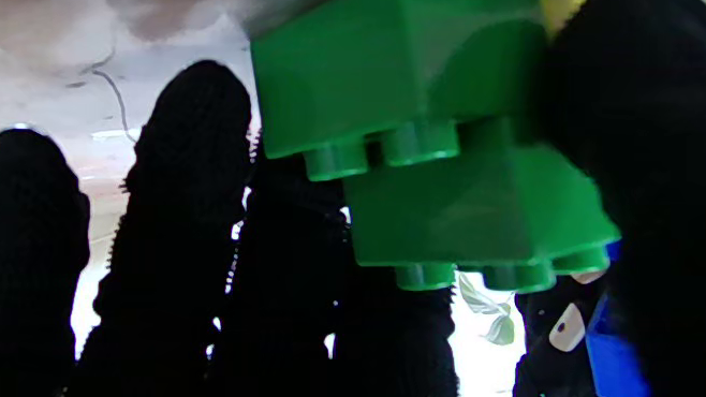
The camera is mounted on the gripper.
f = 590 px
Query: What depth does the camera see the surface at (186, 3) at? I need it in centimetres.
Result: 7.1 centimetres.
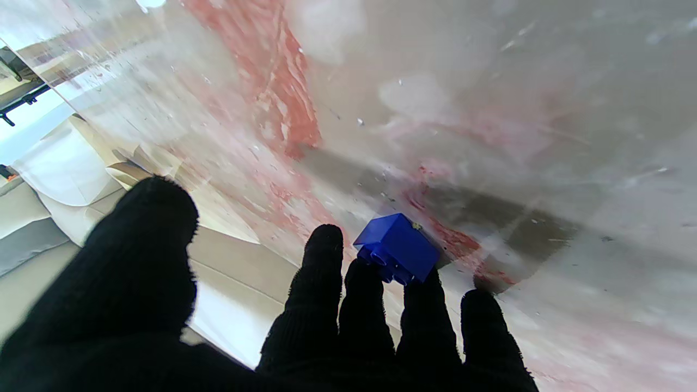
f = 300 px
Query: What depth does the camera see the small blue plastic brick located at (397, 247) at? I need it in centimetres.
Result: 13.7 centimetres.
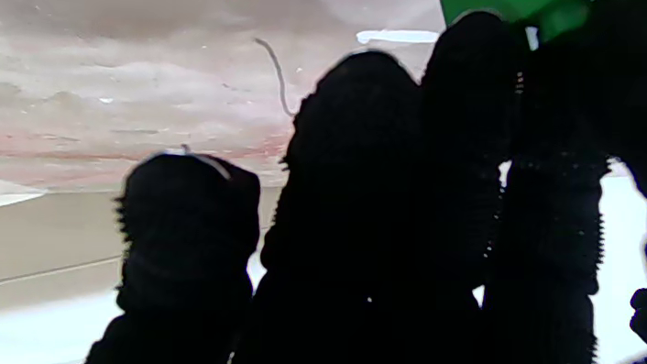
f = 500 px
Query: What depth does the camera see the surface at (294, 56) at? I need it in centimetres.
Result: 19.7 centimetres.
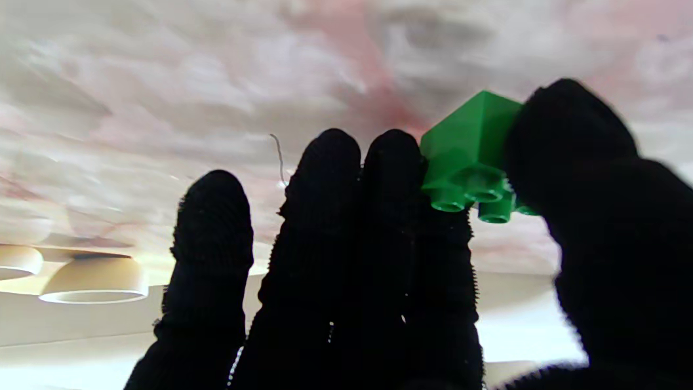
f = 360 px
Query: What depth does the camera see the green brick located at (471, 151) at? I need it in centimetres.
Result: 9.3 centimetres.
